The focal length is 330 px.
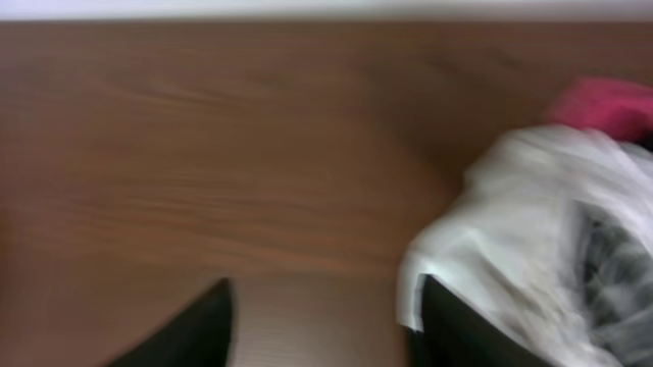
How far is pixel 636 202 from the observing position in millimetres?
281

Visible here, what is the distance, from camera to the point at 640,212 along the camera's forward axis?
28.0cm

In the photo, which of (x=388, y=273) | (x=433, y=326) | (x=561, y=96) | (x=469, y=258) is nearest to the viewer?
(x=433, y=326)

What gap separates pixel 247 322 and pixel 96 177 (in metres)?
0.256

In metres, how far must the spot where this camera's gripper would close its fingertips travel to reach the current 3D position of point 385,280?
0.260

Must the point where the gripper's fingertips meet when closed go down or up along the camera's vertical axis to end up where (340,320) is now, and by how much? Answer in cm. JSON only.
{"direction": "down", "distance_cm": 10.4}

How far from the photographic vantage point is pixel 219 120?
407 mm

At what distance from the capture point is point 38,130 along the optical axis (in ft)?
1.396

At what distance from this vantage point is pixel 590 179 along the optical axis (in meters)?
0.286

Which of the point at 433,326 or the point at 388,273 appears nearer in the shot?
the point at 433,326

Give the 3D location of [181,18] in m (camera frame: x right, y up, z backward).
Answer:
(-0.198, 0.228, -0.457)

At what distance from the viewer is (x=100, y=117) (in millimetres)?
423

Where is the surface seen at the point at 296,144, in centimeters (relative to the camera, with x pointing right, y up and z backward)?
(-3.2, 4.4, -38.9)

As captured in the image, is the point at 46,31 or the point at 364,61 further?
the point at 46,31

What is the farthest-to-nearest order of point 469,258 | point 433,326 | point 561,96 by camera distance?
1. point 561,96
2. point 469,258
3. point 433,326

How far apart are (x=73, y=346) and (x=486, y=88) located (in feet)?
1.769

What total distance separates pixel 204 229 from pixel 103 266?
0.396 feet

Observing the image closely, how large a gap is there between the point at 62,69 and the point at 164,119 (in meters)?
0.180

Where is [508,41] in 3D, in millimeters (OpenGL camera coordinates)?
(228, 174, -405)

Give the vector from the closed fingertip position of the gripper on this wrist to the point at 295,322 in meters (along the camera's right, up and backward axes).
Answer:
(-0.028, -0.108, -0.239)

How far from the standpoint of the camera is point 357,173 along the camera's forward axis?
0.373 meters

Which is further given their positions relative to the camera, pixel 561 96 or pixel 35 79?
pixel 35 79

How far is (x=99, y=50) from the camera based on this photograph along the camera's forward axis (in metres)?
0.454

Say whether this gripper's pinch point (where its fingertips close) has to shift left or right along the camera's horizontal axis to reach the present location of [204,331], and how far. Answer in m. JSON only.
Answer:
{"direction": "left", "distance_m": 0.027}

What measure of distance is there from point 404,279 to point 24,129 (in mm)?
509

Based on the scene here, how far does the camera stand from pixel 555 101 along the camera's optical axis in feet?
1.239

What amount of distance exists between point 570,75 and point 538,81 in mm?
38
